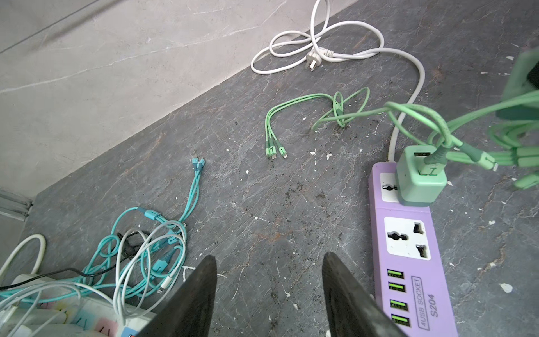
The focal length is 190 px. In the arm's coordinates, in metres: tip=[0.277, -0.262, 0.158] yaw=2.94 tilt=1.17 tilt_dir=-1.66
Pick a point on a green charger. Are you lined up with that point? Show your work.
Green charger: pixel (420, 180)
Spot straight below the gripper: (304, 298)
Gap right in the picture: about 0.119 m
Gap up in the picture: about 0.068 m
Picture right, in the arm's axes = (cos(yaw), sin(yaw)) = (cos(2.94), sin(2.94)) = (-0.980, 0.200)
Picture up, in the arm's axes = (-sin(yaw), cos(yaw)) = (-0.200, -0.980)
Move = gap right * picture right + gap up * picture up = 0.119 * (-0.980, 0.200) + 0.068 * (-0.200, -0.980) = (-0.130, -0.043) m
Target = tip + move = (0.277, -0.262) + (-0.130, -0.043) = (0.147, -0.305) m
Distance to move = sqrt((-0.130)^2 + (-0.043)^2) = 0.137 m
Lined up (within 0.02 m)? 0.137 >= 0.02, so no
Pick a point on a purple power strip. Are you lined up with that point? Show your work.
Purple power strip: pixel (440, 280)
Spot straight below the gripper: (304, 298)
Gap right in the picture: about 0.118 m
Gap up in the picture: about 0.005 m
Picture right, in the arm's axes = (cos(yaw), sin(yaw)) = (cos(2.94), sin(2.94)) = (-0.980, 0.200)
Picture up, in the arm's axes = (-sin(yaw), cos(yaw)) = (-0.200, -0.980)
Move = gap right * picture right + gap up * picture up = 0.118 * (-0.980, 0.200) + 0.005 * (-0.200, -0.980) = (-0.117, 0.019) m
Target = tip + move = (0.277, -0.262) + (-0.117, 0.019) = (0.160, -0.243) m
Distance to move = sqrt((-0.117)^2 + 0.019^2) = 0.119 m
Lined up (within 0.02 m)? 0.119 >= 0.02, so no
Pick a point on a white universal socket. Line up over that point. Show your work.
White universal socket: pixel (406, 237)
Spot straight below the gripper: (304, 298)
Gap right in the picture: about 0.108 m
Gap up in the picture: about 0.039 m
Picture right, in the arm's axes = (cos(yaw), sin(yaw)) = (cos(2.94), sin(2.94)) = (-0.980, 0.200)
Picture up, in the arm's axes = (-sin(yaw), cos(yaw)) = (-0.200, -0.980)
Move = gap right * picture right + gap up * picture up = 0.108 * (-0.980, 0.200) + 0.039 * (-0.200, -0.980) = (-0.114, -0.017) m
Target = tip + move = (0.277, -0.262) + (-0.114, -0.017) = (0.163, -0.279) m
Distance to move = sqrt((-0.114)^2 + (-0.017)^2) = 0.115 m
Lined up before the move (within 0.02 m)? 0.115 >= 0.02, so no
